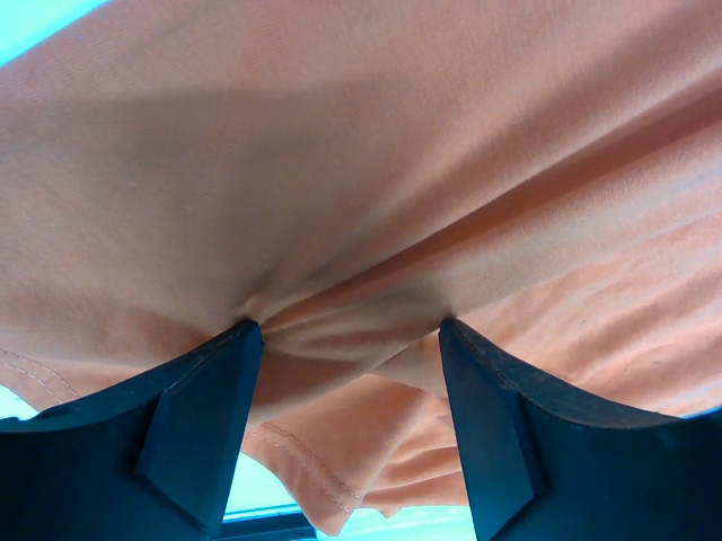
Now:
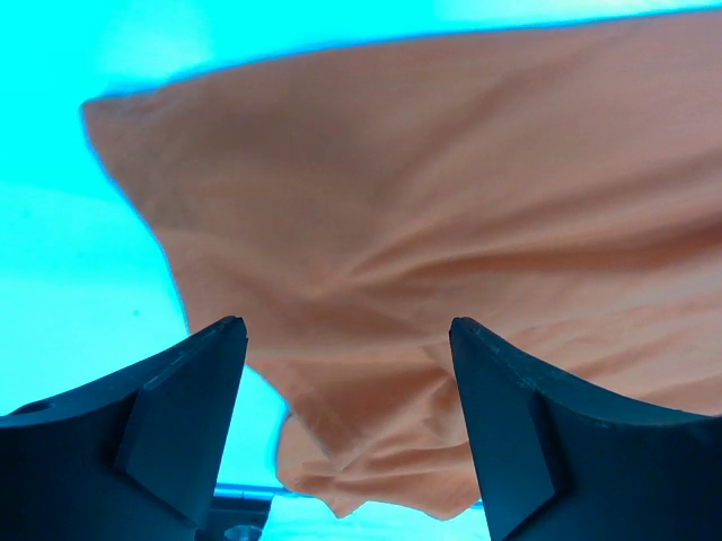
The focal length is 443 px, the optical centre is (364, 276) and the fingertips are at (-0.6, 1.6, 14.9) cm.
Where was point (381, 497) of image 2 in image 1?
[419, 501]
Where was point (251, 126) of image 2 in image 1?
out of view
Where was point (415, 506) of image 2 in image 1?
[462, 501]
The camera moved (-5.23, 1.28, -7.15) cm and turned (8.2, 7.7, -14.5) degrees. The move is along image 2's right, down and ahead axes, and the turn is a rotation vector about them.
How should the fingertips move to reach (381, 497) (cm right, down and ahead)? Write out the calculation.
In image 1: (419, 501)
Lens distortion: small
With the camera's turn undone = (419, 501) rotated by (-8.2, -7.7, 14.5) degrees = (290, 587)
Parallax in x = 290 - 381 = -91 px
Pixels from centre = 290 - 364 = -74 px
Depth = (focal length * move right - pixels from centre * move ahead) / parallax = (443 * (-5.23) - (-74) * (-7.15)) / (-91) = (-2316.89 - 529.1) / (-91) = -2845.99 / (-91) = 31.3 cm
Right of the camera ≈ 1.3 cm
Down from the camera ≈ 15.8 cm
Offset = (right, down, depth) - fingertips = (1.3, 15.8, 31.3) - (-0.6, 1.6, 14.9) = (1.9, 14.2, 16.4) cm
Between the fingers? no
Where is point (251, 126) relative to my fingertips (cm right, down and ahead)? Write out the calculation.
In image 1: out of view, so can't triangulate
Depth ≈ 14.7 cm
Right of the camera = (x - centre x) * depth / focal length = (251 - 364) * 14.7 / 443 = -3.7 cm
Down from the camera = (y - centre y) * depth / focal length = (126 - 276) * 14.7 / 443 = -5.0 cm
Offset = (right, down, depth) - fingertips = (-3.7, -5.0, 14.7) - (-0.6, 1.6, 14.9) = (-3.1, -6.6, -0.2) cm
Between the fingers? no
